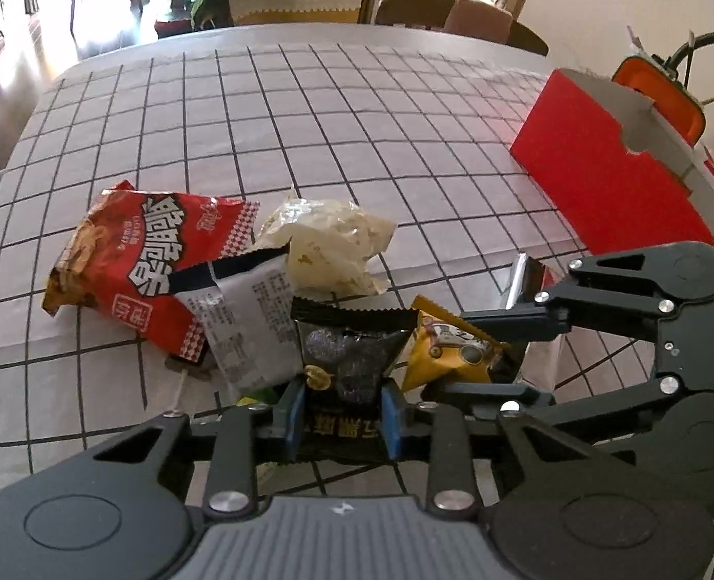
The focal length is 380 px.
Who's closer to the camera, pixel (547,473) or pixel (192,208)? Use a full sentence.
Between pixel (547,473) and pixel (192,208), the one that comes first in depth is pixel (547,473).
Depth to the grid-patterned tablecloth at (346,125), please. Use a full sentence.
In this image, the depth of the grid-patterned tablecloth at (346,125) is roughly 31.7 centimetres.
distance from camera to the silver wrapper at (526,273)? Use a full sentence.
Along the camera's viewing axis, the silver wrapper at (526,273) is 24.0 centimetres out.
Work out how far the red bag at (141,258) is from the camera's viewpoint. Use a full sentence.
In camera coordinates, the red bag at (141,258) has a depth of 17.3 centimetres.
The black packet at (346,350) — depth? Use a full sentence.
The range from the camera to the black packet at (346,350) is 14.7 centimetres.
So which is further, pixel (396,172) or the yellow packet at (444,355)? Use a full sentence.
In this photo, of pixel (396,172) and the yellow packet at (444,355), the more distant one is pixel (396,172).
